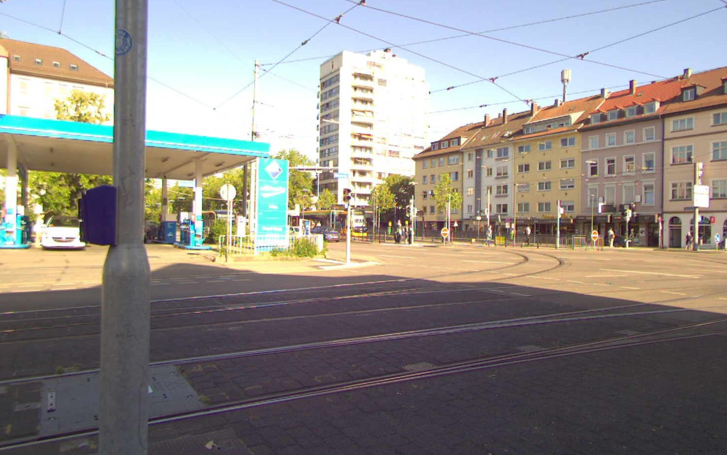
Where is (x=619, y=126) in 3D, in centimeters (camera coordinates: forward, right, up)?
(6051, 3095, 1179)

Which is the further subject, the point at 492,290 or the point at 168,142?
the point at 168,142

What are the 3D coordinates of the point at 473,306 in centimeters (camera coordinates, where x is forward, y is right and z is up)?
(822, 182, -126)

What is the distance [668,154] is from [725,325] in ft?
189

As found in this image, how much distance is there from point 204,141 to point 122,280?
39.3ft

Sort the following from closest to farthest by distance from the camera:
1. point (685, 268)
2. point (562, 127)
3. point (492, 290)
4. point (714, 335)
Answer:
point (714, 335)
point (492, 290)
point (685, 268)
point (562, 127)

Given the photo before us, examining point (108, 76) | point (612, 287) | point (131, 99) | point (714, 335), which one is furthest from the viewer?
point (612, 287)

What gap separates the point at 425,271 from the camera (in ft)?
47.1

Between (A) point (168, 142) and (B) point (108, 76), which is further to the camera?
(A) point (168, 142)

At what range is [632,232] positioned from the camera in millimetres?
59578

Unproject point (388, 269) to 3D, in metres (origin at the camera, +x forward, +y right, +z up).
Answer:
(14.92, 0.74, -1.25)

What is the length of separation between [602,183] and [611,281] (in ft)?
182

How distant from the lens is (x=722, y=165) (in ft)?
169

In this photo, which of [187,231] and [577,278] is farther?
[187,231]

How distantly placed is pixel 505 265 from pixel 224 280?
9875 mm

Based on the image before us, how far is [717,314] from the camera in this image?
8.29 metres

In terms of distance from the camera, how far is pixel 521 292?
1009 centimetres

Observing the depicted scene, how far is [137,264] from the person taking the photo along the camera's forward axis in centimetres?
1498

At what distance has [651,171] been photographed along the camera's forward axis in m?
57.5

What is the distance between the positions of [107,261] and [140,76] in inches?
624

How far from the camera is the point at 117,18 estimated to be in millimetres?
1532

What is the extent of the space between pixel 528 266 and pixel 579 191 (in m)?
53.2

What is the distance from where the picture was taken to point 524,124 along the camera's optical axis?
72454mm
